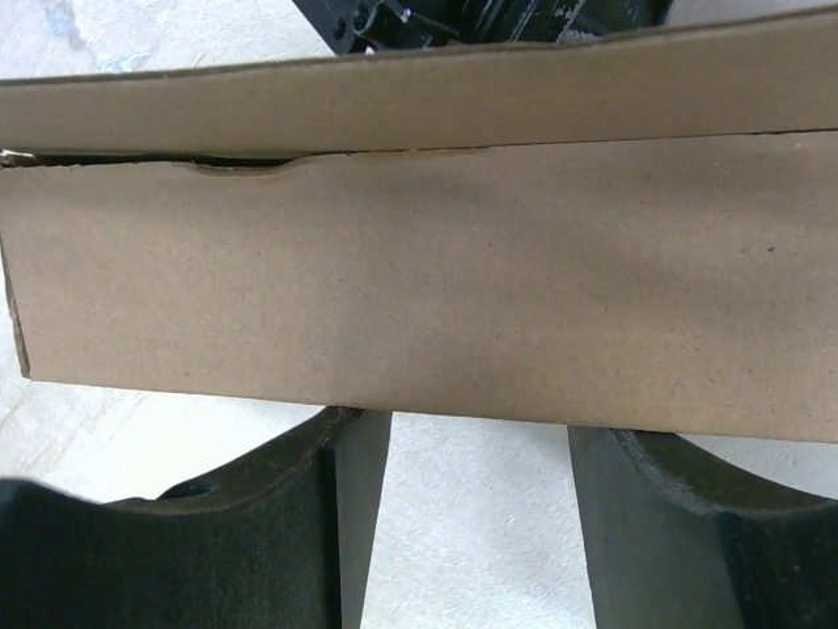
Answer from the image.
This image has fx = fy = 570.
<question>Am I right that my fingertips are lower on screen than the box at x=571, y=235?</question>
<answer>Yes.</answer>
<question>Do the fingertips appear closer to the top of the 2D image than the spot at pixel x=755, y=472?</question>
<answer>Yes.</answer>
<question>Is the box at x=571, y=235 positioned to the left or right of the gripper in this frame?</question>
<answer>Right.</answer>
